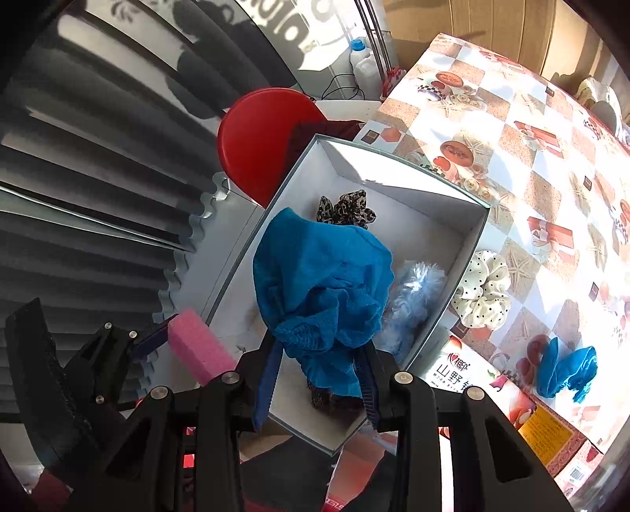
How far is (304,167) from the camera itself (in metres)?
0.261

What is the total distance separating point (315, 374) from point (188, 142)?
1.091 metres

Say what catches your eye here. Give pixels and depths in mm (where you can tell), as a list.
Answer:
- table (512, 130)
- bunched blue cloth (321, 291): 92 mm
- dotted scrunchie (482, 289): 222 mm

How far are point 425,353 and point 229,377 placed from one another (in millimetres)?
215

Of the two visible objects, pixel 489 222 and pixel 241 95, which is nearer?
pixel 489 222

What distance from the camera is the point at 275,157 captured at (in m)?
0.603

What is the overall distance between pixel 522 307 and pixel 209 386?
1.095ft

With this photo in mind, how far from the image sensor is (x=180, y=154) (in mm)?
847

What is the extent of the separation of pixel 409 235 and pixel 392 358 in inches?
9.02

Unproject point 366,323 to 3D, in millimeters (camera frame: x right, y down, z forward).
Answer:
(19, 22, 94)

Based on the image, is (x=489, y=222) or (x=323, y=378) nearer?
(x=323, y=378)

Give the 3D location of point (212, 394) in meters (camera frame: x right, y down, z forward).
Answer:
(-0.035, 0.041, 0.067)

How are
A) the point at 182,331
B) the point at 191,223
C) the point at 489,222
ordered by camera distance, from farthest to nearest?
the point at 191,223, the point at 489,222, the point at 182,331

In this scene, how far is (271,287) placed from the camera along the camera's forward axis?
98 millimetres

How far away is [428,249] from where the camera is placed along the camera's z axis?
0.278 metres

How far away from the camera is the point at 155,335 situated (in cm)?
15.1

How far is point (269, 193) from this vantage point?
0.653 meters

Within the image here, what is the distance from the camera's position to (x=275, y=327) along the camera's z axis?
98mm
